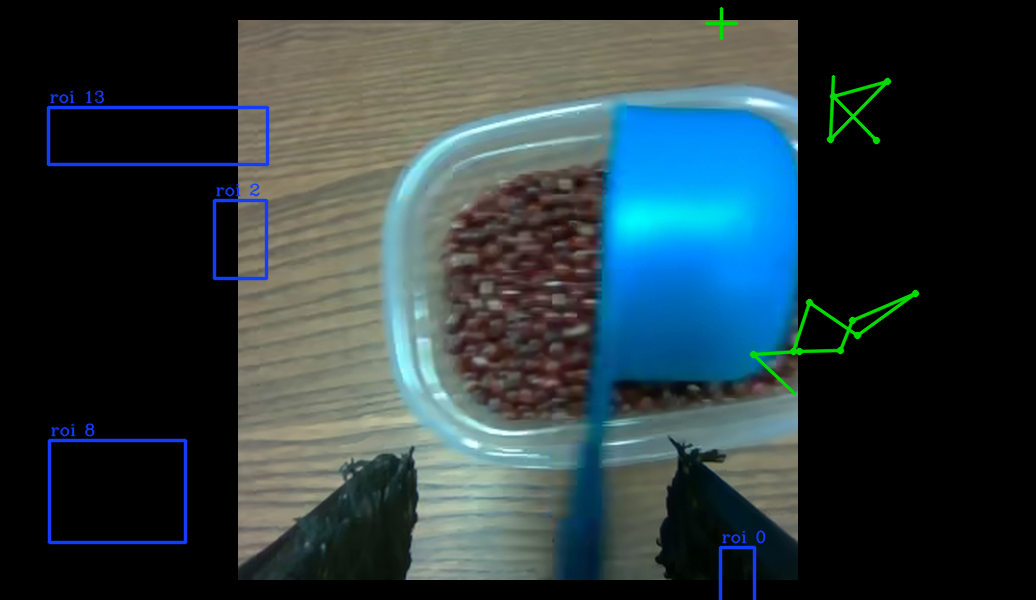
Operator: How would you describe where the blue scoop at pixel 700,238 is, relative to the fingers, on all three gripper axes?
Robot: Right 1.5 inches; up 1.3 inches; forward 1.9 inches.
